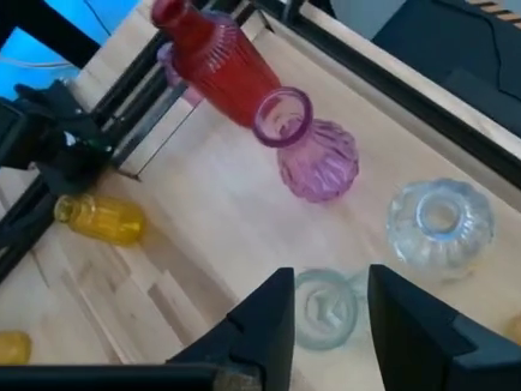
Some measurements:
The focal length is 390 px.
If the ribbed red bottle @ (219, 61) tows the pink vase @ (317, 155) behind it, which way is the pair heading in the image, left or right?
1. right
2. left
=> 2
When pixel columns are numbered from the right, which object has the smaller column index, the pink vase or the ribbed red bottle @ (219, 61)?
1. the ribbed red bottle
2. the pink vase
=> 2
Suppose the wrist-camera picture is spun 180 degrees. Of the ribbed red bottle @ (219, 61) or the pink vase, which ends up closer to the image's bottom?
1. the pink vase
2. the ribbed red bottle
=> 2
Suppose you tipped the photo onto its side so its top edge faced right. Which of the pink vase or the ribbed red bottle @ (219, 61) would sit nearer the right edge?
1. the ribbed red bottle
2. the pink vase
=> 1
